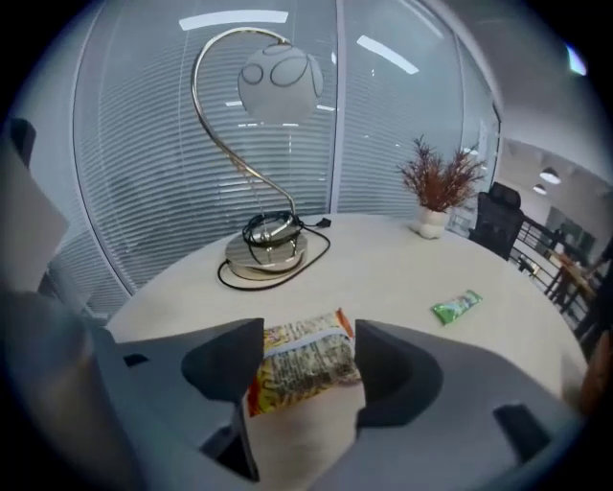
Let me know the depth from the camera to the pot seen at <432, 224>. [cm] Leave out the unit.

31.8

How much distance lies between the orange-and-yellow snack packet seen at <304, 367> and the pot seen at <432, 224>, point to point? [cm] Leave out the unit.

43.7

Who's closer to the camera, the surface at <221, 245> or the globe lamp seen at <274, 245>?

globe lamp seen at <274, 245>

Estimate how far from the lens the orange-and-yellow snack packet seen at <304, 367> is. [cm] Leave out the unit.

8.1

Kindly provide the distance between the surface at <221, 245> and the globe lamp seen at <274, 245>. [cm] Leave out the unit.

14.2

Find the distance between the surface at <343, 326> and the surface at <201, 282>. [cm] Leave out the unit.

21.4

